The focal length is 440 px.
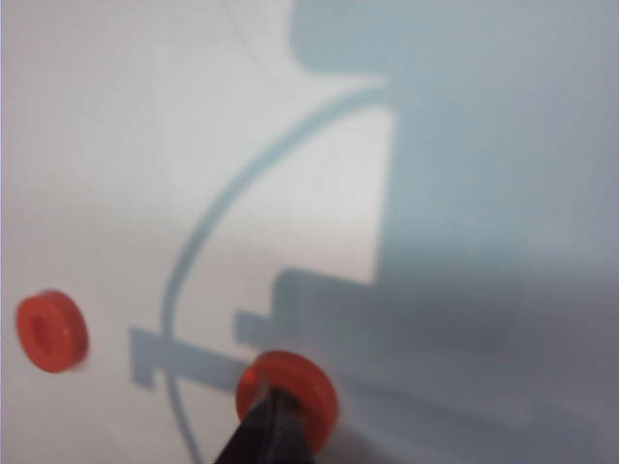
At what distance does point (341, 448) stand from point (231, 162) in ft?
0.232

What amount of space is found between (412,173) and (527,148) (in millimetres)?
20

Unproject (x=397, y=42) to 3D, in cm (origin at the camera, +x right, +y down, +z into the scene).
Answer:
(1.5, -3.4, 7.9)

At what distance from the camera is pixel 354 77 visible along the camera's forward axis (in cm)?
8.3

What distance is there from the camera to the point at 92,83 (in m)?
0.108

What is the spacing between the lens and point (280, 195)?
95 millimetres

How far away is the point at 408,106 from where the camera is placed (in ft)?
0.265

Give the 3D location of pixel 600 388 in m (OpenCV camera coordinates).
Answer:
(0.051, 0.028, 0.079)

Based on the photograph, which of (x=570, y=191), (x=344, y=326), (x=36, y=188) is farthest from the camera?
(x=36, y=188)

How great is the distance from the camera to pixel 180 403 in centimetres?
12.0

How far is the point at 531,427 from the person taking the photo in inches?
3.36

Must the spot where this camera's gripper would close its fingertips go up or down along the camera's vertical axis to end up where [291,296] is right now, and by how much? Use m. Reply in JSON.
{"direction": "up", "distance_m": 0.022}

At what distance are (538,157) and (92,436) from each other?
14.7cm

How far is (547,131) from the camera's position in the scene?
0.073 m

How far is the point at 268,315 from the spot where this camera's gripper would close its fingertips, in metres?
0.019

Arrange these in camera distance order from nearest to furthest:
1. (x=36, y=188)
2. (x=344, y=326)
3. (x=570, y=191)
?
(x=570, y=191) < (x=344, y=326) < (x=36, y=188)

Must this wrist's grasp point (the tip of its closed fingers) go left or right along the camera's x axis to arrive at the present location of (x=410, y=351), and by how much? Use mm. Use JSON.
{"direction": "right", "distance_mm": 29}

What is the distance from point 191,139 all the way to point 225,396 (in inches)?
2.56

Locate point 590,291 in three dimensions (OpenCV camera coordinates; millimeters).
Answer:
(47, 10, 76)

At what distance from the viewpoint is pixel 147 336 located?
0.392 feet

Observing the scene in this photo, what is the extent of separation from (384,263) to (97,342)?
9.0 centimetres

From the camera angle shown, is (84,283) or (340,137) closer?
(340,137)

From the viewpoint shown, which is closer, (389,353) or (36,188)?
(389,353)

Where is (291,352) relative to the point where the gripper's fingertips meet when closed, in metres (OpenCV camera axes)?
(0.003, -0.009, 0.007)

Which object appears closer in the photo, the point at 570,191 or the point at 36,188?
the point at 570,191

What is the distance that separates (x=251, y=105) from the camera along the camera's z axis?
0.304ft

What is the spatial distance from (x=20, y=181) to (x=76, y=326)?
0.146 ft
